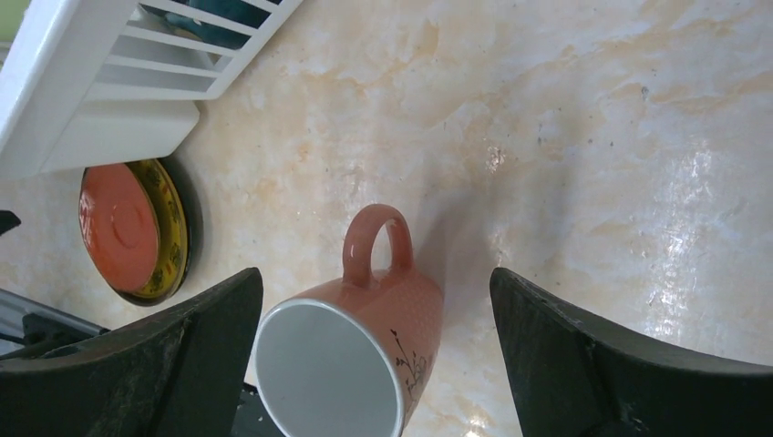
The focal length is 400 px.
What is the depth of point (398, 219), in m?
0.204
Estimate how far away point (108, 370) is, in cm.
6.4
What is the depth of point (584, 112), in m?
0.203
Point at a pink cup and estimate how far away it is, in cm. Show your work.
Location: (347, 339)
Edge pixels: (306, 290), (420, 394)
Size in pixels = sqrt((420 - 306)^2 + (394 - 290)^2) = 154 px
Physical size ≈ 6.8 cm
Distance from the camera = focal length * physical size / size in pixels = 400 * 6.8 / 154 = 17.7 cm
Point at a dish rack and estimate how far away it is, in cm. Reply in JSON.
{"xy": [106, 76], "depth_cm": 20.7}
